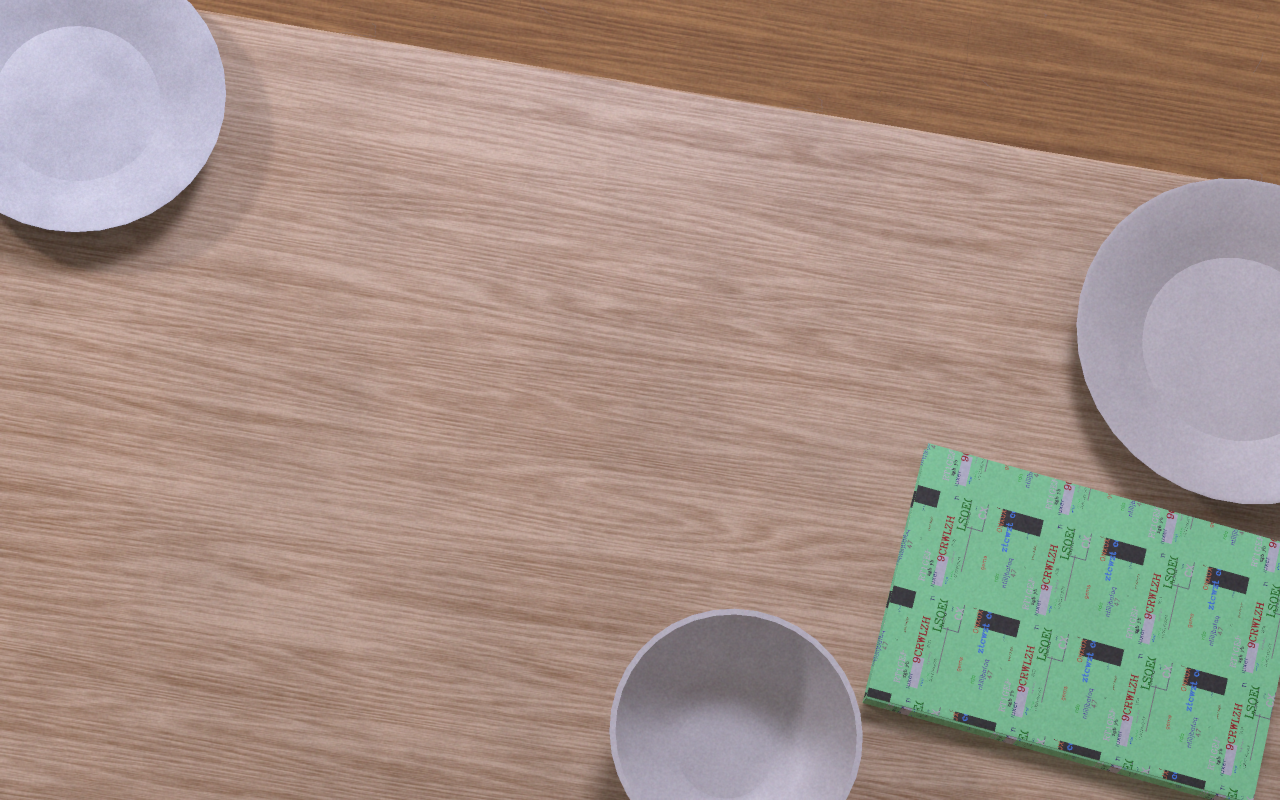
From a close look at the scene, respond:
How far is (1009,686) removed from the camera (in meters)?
2.04

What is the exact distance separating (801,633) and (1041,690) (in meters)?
0.14

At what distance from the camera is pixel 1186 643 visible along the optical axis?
2061 mm

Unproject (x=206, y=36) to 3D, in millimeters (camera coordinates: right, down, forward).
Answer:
(-228, -191, 2088)

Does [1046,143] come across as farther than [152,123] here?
Yes

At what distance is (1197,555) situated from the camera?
2.08 metres

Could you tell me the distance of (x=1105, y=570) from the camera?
2.07 metres

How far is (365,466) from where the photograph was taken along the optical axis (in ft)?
6.73

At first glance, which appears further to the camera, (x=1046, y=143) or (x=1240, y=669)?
(x=1046, y=143)

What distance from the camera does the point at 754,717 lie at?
2.03 metres

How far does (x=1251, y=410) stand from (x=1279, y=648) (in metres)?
0.13

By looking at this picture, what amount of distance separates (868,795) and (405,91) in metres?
0.45

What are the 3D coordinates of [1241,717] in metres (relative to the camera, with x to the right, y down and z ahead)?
(0.311, 0.164, 2.053)

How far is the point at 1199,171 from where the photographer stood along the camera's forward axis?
2.85m

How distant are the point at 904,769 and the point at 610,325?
0.916 feet

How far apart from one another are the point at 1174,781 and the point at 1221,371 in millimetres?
228

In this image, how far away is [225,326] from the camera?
81.32 inches

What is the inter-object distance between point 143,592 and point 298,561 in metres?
0.08

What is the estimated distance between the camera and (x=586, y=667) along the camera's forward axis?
6.675ft

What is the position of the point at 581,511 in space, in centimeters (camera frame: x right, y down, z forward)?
(-3.0, 5.8, 205.8)

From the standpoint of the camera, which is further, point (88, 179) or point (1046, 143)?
point (1046, 143)
